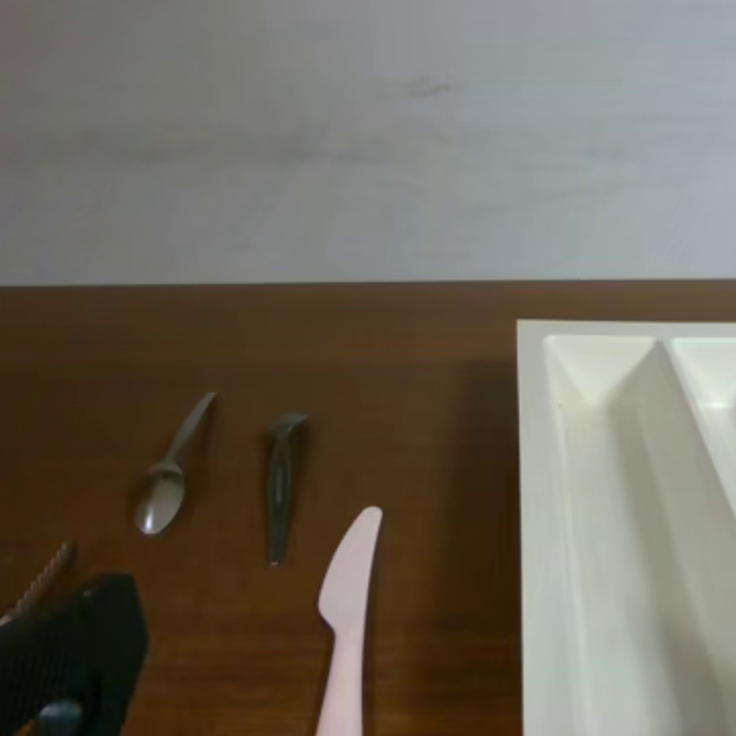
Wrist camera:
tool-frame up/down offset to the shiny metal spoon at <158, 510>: 15.0 cm down.
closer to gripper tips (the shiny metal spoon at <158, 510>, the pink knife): The pink knife.
